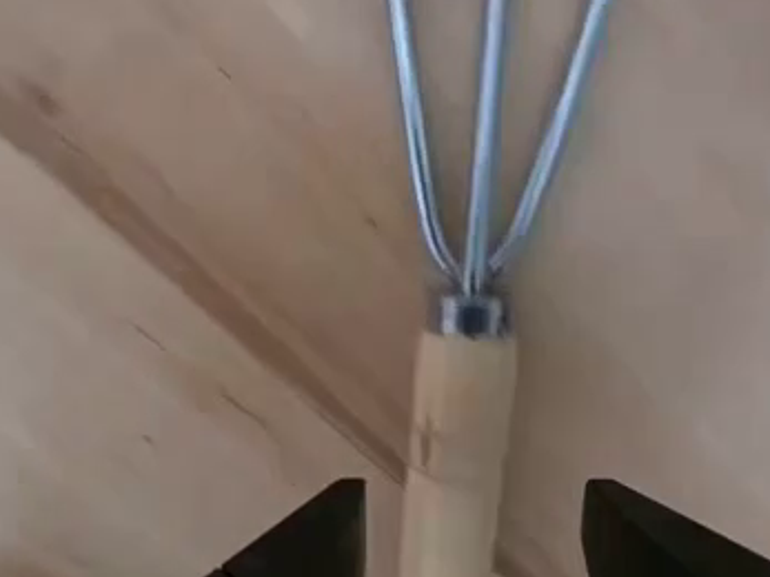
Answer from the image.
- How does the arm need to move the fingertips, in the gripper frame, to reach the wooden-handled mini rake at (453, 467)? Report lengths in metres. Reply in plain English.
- In the end effector's own frame, reaching the wooden-handled mini rake at (453, 467) takes a move of 0.003 meters left, 0.001 meters up and 0.015 meters forward.
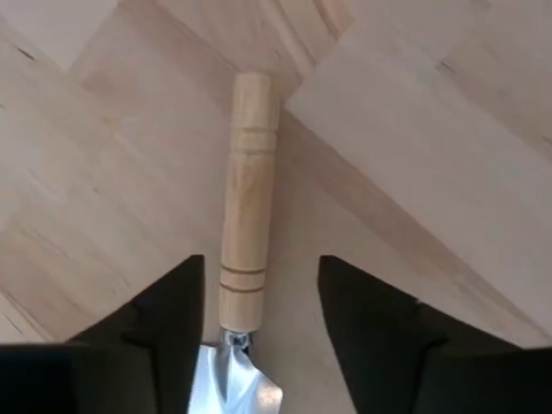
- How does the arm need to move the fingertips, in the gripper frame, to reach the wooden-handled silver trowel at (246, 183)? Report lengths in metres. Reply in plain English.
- In the end effector's own frame, reaching the wooden-handled silver trowel at (246, 183) takes a move of 0.004 meters left, 0.018 meters up and 0.035 meters forward.
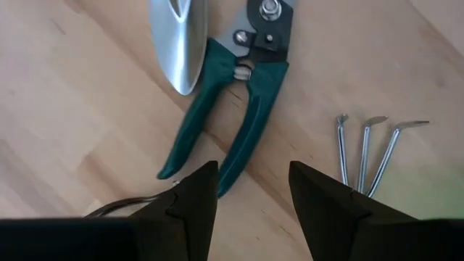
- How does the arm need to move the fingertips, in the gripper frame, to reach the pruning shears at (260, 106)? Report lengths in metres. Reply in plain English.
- In the end effector's own frame, reaching the pruning shears at (260, 106) takes a move of 0.005 meters right, 0.023 meters up and 0.038 meters forward.
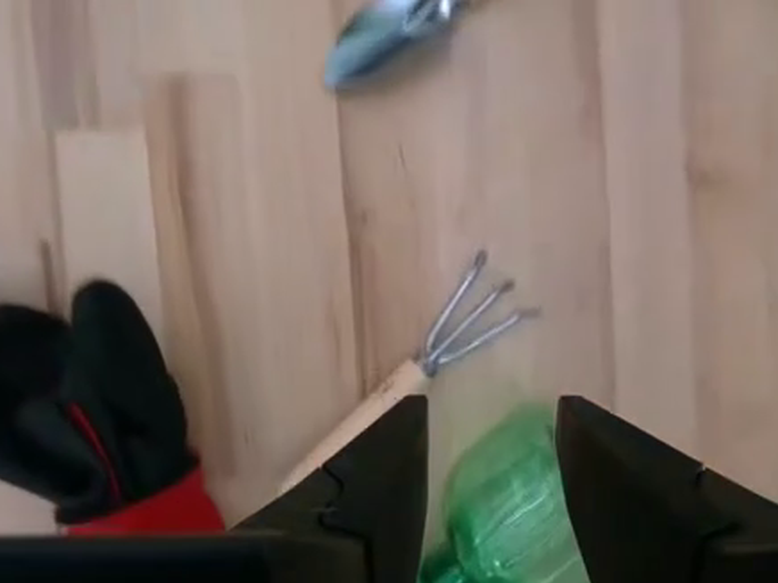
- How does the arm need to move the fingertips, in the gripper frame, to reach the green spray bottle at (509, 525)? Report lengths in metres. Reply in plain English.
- In the end effector's own frame, reaching the green spray bottle at (509, 525) takes a move of 0.016 meters right, 0.102 meters down and 0.098 meters forward.
